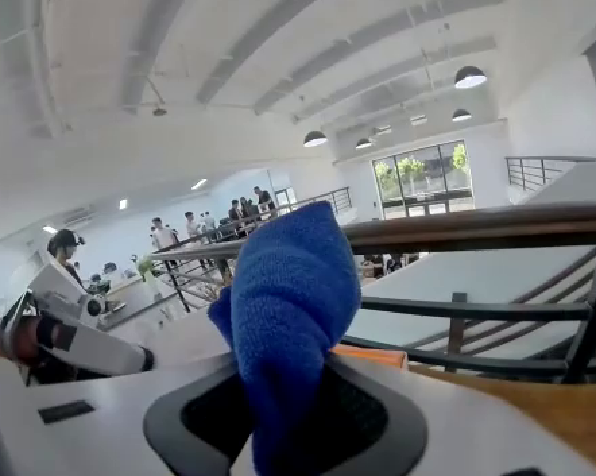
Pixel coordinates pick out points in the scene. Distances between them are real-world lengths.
the spot at <368, 177> to the spot at <309, 163> dist: 8 feet.
the spot at <309, 163> camera distance: 21 feet.
the spot at <225, 80> distance to camera: 10 feet.
which farther the spot at <258, 70> or the spot at <368, 177>: The spot at <368, 177>.
the spot at <414, 86> distance from viewpoint: 14 feet.
greater camera distance (the spot at <411, 291>, the spot at <142, 131>): The spot at <142, 131>.
the spot at <414, 86> / the spot at <142, 131> distance: 21 feet.
